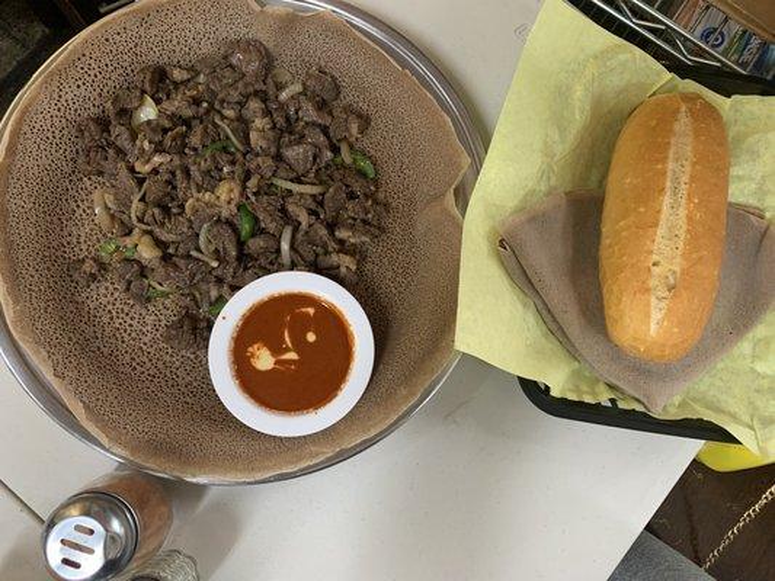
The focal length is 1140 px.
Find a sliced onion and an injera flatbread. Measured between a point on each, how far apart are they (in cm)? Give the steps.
Sliced onion: pixel (298, 186), depth ≈ 73.9 cm
Injera flatbread: pixel (577, 297), depth ≈ 67.2 cm
Offset in the image plane ≈ 18.4 cm
Depth offset = 73.9 − 67.2 = 6.7 cm
Total distance = √(offset in the image plane² + depth offset²) = √(18.4² + 6.7²) = 19.6 cm
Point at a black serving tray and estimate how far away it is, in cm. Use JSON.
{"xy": [611, 410], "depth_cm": 71.3}
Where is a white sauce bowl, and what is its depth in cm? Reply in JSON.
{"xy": [279, 417], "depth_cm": 69.4}
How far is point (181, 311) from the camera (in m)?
0.737
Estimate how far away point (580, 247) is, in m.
0.675
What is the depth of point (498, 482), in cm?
75.2
